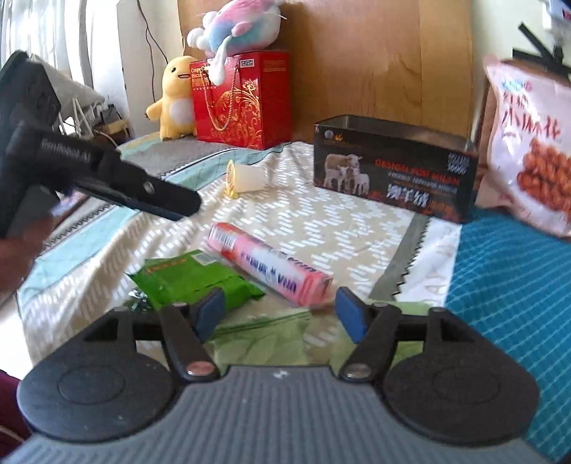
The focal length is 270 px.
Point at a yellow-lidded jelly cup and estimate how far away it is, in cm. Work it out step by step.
Pixel: (246, 177)
Edge pixels: (225, 178), (265, 186)
Span in the image = sqrt((265 - 225)**2 + (186 - 178)**2) = 41 px
Actual span ~ 5.4 cm
Depth = focal length * actual span / span in the image = 270 * 5.4 / 41 = 35.6 cm
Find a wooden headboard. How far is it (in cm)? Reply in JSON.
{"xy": [375, 60], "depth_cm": 37.4}
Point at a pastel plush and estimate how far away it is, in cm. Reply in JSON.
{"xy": [239, 28], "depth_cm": 35.7}
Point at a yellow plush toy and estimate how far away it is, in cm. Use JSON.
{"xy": [175, 96], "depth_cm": 55.2}
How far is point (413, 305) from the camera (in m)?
0.17
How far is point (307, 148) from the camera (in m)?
0.47
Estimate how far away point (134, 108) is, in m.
0.74
